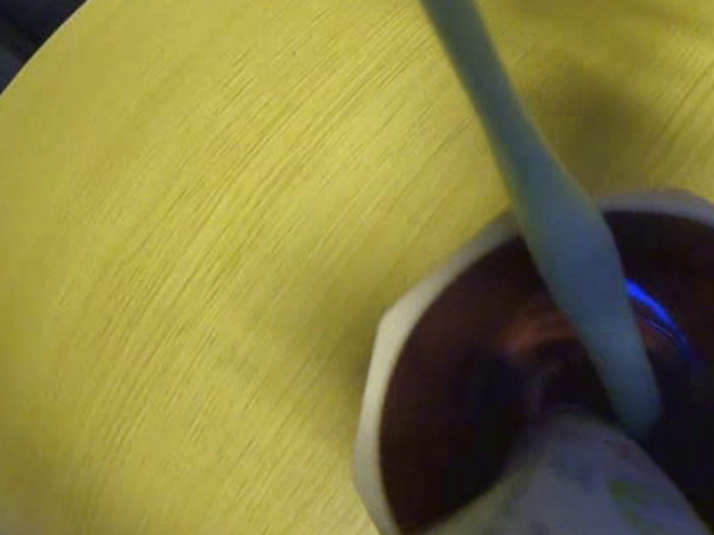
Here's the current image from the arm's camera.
(1) The spot at (139, 10) is further than the spot at (228, 313) by how much in mm? No need to be exact. Write numbers in words.
Solution: one hundred twelve millimetres
(2) Distance, the spot at (147, 350) to the spot at (390, 102) in mm? No need to be exact. Write numbers in words.
Solution: one hundred sixty-four millimetres
(3) What's the as-the-crow-flies distance from the spot at (368, 120) to the spot at (191, 7) in mm? No need to be exact. Write numbers in words.
Solution: one hundred ninety-one millimetres
(4) Which one is closer to the lens, the spot at (205, 235) or the spot at (191, 7), in this image?
Solution: the spot at (205, 235)
(5) What depth would a depth sensor at the camera report for the spot at (390, 102) in mm? No need to be exact. Write numbers in words.
Solution: two hundred twenty-seven millimetres
